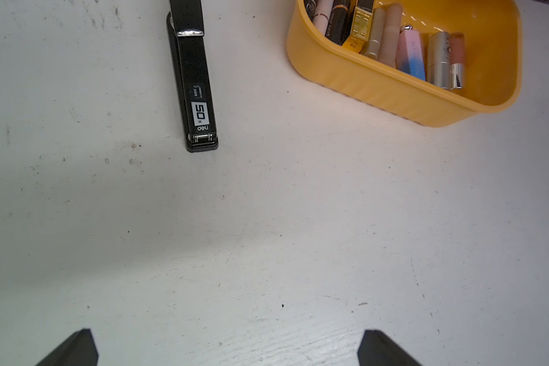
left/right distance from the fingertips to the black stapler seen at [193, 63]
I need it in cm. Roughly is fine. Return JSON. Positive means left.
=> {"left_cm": 4}
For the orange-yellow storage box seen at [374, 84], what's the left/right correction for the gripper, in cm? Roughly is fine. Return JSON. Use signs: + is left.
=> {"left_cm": -14}
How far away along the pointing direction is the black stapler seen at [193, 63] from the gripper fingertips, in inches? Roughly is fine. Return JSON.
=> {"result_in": 8}
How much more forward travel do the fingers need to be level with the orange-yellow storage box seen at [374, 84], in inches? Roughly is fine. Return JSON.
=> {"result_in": 9}
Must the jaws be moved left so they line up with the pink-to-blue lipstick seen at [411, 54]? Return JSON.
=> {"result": false}
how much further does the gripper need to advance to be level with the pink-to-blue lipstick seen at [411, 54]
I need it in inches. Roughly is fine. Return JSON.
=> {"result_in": 11}
